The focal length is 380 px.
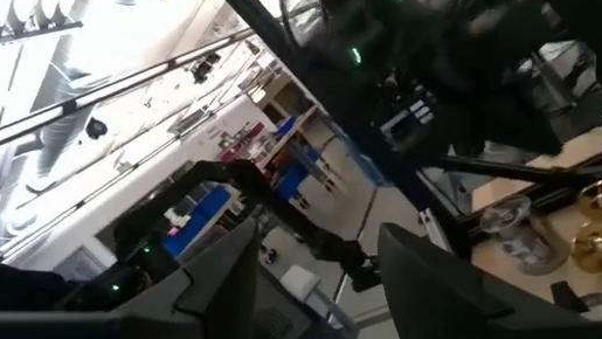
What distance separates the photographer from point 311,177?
5279 mm

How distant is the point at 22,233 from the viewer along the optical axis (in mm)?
3986

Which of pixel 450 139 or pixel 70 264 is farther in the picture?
pixel 70 264

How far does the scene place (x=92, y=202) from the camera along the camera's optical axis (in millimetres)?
4600

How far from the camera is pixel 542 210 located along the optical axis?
62.8 cm

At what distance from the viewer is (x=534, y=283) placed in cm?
54.3

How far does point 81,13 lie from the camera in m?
2.552

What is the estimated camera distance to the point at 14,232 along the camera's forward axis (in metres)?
3.926

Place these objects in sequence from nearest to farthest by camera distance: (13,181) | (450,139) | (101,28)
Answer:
(450,139)
(101,28)
(13,181)

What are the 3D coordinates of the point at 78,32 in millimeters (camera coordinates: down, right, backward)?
(-996, -1610, -2687)

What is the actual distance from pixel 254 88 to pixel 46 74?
2822mm

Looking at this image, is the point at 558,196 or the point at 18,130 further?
the point at 18,130

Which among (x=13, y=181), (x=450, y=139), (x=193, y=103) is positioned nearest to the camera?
(x=450, y=139)

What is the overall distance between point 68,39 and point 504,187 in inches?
119.26

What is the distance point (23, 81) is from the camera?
2633 millimetres

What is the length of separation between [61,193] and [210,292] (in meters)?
5.100

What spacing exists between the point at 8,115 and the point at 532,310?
135.96 inches

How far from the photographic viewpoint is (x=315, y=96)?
0.678 m

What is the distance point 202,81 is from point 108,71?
5.953ft

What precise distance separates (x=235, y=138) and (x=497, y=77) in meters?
5.019

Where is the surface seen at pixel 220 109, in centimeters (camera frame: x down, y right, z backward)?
(-82.4, -110.8, -517.7)

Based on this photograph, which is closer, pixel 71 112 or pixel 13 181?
pixel 71 112

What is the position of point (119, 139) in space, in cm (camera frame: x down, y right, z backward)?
(-38.4, -233.4, -479.8)
